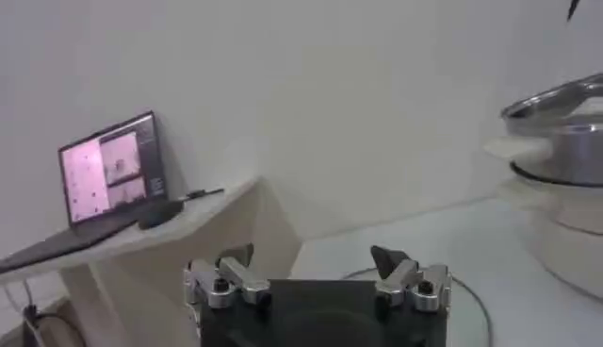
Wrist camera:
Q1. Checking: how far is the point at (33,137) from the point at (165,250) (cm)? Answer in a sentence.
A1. The distance separating the point at (33,137) and the point at (165,250) is roughly 55.6 centimetres.

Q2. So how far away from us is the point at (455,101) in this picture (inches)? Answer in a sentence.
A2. The distance between the lens and the point at (455,101) is 26.0 inches.

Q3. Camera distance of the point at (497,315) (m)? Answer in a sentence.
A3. The point at (497,315) appears at a camera distance of 0.383 metres.

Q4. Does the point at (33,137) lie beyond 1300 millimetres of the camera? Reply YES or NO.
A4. NO.

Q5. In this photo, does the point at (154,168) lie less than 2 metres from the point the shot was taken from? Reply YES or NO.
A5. YES.

